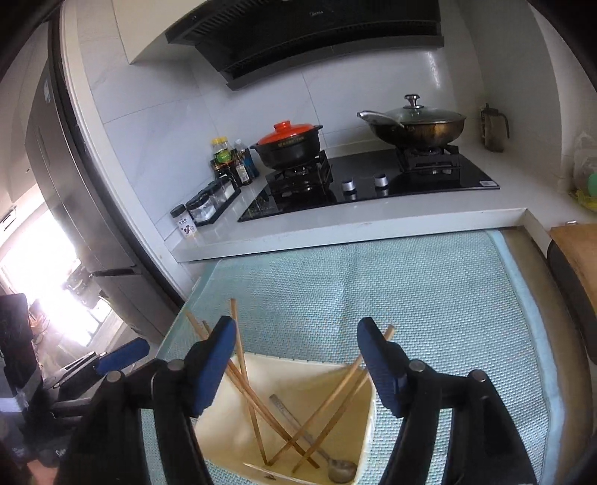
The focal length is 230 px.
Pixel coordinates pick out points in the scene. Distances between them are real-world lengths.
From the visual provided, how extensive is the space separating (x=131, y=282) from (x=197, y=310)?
60.9 cm

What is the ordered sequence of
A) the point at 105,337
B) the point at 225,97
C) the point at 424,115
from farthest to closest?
the point at 105,337 → the point at 225,97 → the point at 424,115

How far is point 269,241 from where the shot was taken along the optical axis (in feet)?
1.836

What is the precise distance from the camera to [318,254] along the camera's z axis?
1.695ft

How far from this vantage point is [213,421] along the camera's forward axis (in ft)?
0.628

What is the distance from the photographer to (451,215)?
39.3 cm

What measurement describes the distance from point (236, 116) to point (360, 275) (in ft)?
3.019

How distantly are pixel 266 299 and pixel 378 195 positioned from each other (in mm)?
362

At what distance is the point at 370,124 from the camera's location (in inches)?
22.51

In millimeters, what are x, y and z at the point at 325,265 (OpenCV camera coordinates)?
(65, 15, 483)

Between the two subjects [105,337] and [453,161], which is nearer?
[453,161]

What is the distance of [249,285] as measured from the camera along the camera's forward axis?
518 mm

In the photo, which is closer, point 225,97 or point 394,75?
point 394,75

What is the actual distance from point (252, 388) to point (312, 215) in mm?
425

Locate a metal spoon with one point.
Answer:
[338,474]

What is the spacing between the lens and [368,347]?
3.78 inches

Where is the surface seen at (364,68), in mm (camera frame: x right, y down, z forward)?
(273, -748, 642)

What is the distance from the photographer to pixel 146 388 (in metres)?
0.061
